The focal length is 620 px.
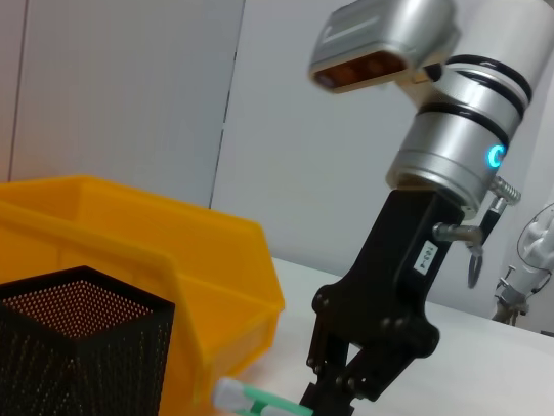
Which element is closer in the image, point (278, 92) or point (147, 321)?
point (147, 321)

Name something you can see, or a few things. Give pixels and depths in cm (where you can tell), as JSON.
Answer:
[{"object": "green-and-white stick", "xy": [268, 409]}, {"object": "pen holder", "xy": [69, 374], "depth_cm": 28.1}]

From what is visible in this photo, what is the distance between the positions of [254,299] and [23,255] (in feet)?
0.594

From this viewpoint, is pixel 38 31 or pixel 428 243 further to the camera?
pixel 38 31

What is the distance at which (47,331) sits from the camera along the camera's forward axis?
0.928 ft

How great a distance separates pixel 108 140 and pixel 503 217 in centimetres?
49.8

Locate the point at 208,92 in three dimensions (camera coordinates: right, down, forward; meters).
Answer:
(-0.091, -0.153, 0.826)

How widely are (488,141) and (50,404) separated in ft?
0.926

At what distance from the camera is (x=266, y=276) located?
1.669 ft

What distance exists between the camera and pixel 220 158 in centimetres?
90.8

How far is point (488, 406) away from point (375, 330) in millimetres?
255

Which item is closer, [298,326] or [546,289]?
[298,326]

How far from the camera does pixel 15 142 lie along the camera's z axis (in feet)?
1.661

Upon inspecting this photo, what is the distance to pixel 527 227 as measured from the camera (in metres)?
2.024

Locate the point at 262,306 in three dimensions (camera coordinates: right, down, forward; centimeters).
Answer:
(-1.2, 8.0, 50.6)

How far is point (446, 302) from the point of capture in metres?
0.837

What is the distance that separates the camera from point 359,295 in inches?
14.41

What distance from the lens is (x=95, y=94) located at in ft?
1.942
